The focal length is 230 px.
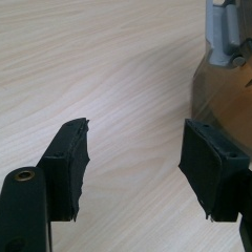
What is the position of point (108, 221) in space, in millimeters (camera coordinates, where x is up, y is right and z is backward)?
(-86, -16, -205)

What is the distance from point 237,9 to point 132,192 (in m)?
0.19

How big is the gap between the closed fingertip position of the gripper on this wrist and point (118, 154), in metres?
0.13

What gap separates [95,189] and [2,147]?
9.9 centimetres

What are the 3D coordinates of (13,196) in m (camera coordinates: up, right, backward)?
(-0.019, -0.031, -0.061)

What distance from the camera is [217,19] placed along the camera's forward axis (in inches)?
8.17

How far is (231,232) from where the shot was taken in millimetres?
225

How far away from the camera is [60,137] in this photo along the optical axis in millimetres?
88

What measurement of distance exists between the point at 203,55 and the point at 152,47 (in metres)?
0.08

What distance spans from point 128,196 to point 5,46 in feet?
0.77

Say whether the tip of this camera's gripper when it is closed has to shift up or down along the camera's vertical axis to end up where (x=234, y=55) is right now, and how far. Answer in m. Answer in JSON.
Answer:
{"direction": "up", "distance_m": 0.061}

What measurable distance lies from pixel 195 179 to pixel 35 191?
0.06 meters

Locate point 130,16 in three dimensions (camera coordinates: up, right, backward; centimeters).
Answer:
(17.4, 0.7, -36.0)

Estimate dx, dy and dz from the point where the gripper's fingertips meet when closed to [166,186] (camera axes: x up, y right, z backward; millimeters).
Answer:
(-54, 36, -120)

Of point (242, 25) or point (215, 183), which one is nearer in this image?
point (215, 183)

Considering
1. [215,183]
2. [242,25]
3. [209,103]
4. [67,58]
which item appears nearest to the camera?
[215,183]

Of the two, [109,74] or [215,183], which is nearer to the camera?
[215,183]

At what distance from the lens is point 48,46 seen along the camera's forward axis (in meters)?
0.29

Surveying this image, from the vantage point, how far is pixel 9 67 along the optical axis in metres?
0.26

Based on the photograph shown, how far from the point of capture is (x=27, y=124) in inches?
9.17

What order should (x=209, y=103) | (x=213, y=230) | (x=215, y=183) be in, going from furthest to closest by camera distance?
(x=209, y=103), (x=213, y=230), (x=215, y=183)

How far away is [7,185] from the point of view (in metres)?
0.07

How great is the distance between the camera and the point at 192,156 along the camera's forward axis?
95 millimetres

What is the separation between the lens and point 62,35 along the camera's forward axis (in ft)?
1.01

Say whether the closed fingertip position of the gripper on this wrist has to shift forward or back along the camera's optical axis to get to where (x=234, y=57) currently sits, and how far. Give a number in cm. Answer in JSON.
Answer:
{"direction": "forward", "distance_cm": 6.2}
